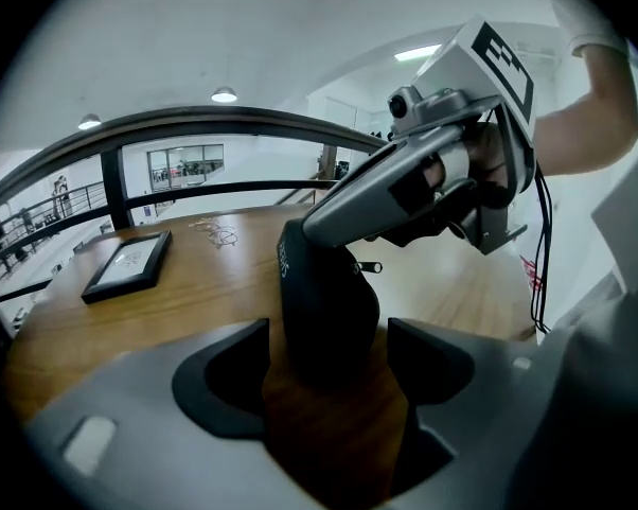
[request] Is the wooden table located at 196,296 located more distant from the camera compared to pixel 192,263? Format: JSON
[reply] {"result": false}
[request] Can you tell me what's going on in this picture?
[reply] A person's arm is working a grey hand-held gripper over a black zippered case on a table beside a dark railing, with another gripper's jaws in the foreground.
[request] Distance of the wooden table located at 196,296 relative to pixel 200,326? Report lengths in millimetres. Format: JSON
[reply] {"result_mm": 41}
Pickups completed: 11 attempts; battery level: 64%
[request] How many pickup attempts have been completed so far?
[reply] So far, 11 attempts have been completed.
[request] What is the distance between the camera and pixel 262,303? Report lengths in millimetres. Format: JSON
[reply] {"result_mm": 148}
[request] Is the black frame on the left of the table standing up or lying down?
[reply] The black frame is lying flat on the table.
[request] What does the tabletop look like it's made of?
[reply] It looks like it's made of wood.
